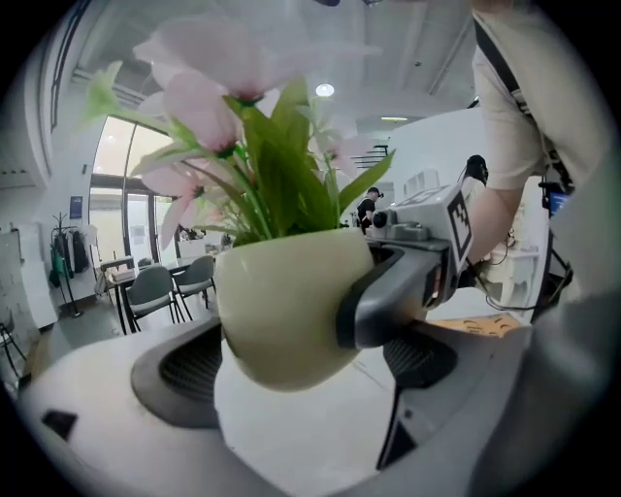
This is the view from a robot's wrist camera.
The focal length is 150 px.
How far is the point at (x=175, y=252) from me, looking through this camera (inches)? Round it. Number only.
134

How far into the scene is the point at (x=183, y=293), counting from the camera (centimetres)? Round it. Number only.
118

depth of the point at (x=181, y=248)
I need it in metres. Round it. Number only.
1.49

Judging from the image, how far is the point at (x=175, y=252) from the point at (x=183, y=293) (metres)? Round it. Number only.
3.46

